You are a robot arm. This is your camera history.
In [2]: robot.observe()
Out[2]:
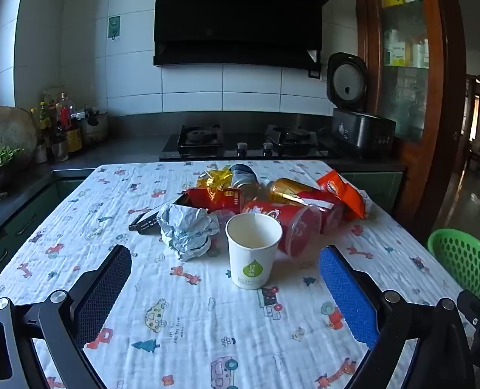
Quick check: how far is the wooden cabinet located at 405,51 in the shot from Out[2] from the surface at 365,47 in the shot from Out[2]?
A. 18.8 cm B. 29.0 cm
B.
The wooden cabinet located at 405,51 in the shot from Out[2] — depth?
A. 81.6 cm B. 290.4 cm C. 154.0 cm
A.
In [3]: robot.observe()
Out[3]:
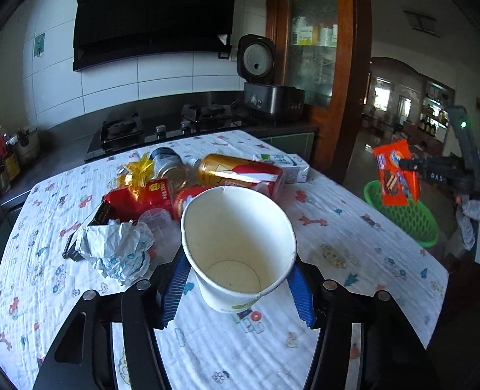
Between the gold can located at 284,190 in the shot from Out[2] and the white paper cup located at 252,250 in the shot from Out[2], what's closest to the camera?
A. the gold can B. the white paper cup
B.
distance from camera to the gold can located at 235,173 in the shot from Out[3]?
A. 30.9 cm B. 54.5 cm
A.
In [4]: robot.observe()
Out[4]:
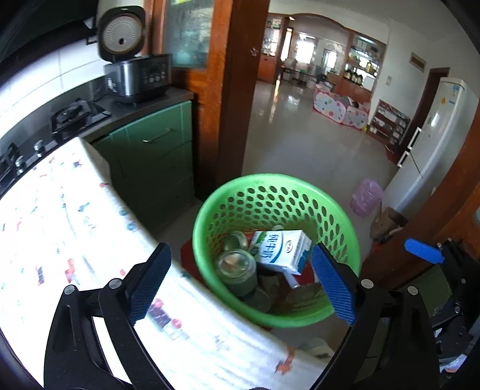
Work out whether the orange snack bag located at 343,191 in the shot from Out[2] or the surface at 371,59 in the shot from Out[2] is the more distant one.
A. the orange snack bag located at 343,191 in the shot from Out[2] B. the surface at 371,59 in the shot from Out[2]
B.
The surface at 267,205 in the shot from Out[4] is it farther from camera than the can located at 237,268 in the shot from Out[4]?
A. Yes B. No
A.
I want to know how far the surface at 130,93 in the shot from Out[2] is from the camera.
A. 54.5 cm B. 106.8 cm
B.
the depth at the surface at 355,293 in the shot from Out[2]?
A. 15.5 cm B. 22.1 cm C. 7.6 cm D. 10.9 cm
C.
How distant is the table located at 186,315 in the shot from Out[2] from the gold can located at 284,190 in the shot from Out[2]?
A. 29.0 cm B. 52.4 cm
A.
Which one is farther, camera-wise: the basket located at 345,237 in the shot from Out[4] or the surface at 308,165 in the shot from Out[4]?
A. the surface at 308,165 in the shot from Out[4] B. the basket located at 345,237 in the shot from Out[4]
A.
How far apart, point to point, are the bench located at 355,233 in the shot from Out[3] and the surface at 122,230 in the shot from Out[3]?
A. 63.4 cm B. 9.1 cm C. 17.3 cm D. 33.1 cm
D.
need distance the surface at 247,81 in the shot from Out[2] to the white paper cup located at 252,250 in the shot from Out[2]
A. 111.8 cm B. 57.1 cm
A.
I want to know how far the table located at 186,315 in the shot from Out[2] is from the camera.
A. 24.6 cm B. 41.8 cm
A.
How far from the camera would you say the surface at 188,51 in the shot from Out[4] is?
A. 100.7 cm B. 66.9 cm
B.
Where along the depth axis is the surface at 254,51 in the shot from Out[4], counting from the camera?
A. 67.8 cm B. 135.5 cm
A.
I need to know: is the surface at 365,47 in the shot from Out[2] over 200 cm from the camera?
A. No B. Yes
A.
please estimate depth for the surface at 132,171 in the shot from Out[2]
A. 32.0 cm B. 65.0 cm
B.
